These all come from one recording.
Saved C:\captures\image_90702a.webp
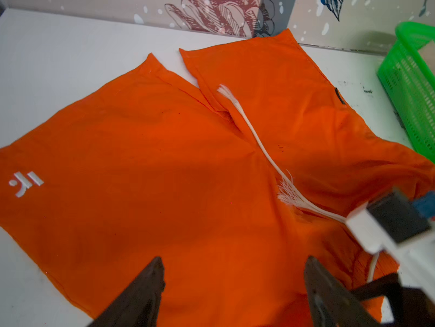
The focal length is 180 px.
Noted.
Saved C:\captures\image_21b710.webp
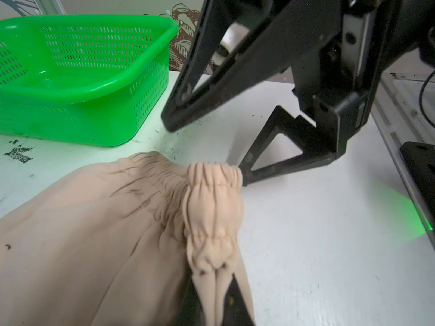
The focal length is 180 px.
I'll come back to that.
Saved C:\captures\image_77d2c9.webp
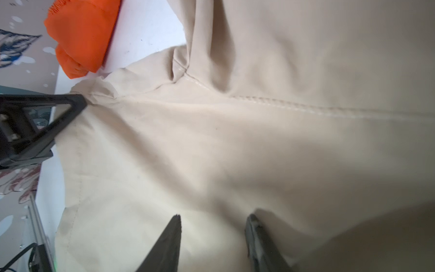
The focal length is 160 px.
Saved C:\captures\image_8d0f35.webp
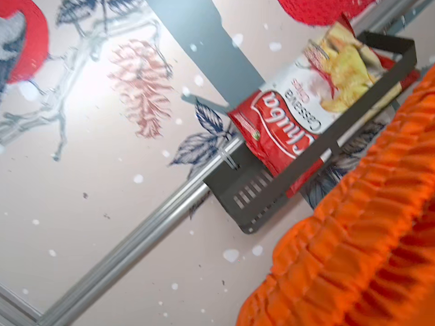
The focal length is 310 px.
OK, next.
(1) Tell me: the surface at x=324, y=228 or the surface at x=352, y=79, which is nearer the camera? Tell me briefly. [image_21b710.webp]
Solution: The surface at x=352, y=79.
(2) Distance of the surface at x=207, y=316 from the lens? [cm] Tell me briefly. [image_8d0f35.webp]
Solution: That's 67.9 centimeters.
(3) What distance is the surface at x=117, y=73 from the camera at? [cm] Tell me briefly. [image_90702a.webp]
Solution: It's roughly 34.7 centimeters from the lens.
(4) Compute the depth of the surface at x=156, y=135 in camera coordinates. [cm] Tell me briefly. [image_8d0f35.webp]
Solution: Somewhere near 61.2 centimeters.
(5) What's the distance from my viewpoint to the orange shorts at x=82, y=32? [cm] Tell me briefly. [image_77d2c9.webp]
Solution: The depth is 21.1 centimeters.
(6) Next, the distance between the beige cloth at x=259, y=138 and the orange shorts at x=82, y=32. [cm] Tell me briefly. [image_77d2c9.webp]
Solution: Roughly 27.1 centimeters.
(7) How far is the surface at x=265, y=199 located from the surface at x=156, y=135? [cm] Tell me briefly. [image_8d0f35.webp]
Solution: Just about 25.7 centimeters.
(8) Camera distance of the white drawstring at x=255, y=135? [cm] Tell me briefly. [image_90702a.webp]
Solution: Depth: 31.0 centimeters.
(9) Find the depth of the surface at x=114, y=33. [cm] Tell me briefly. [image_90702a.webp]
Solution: Looks like 38.9 centimeters.
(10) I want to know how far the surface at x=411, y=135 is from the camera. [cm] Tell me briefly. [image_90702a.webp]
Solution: It's about 35.9 centimeters away.
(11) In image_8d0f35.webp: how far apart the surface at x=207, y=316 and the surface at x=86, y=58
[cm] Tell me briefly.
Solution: 54.7 centimeters or so.
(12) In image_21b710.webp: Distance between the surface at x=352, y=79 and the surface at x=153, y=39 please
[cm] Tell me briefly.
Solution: I get 36.0 centimeters.
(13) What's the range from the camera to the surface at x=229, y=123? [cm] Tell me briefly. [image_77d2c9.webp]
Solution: Estimated at 10.1 centimeters.
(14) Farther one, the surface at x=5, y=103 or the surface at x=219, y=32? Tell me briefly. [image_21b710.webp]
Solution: The surface at x=5, y=103 is the farther one.
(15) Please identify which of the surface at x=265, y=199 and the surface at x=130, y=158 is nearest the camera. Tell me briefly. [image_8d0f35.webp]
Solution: That would be the surface at x=265, y=199.
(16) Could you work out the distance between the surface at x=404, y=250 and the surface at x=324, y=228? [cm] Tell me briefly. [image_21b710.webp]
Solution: That's roughly 6.5 centimeters.
